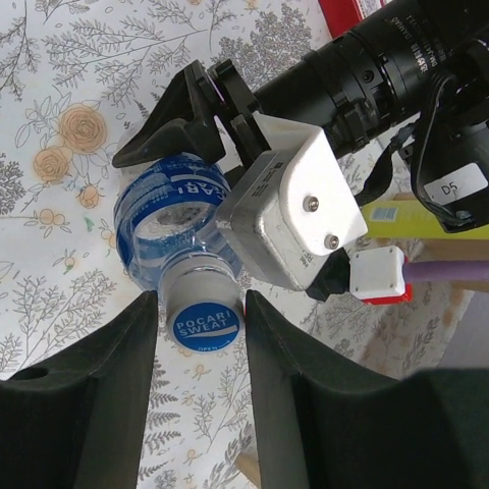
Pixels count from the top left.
Q1. Which side of the yellow bottle @ x=390, y=218 is its near side to the gripper, left or right, as the camera sees it?
A1. left

Q2. If you stood in front of the camera looking at it, would the yellow bottle @ x=390, y=218 be on your right?
A2. no

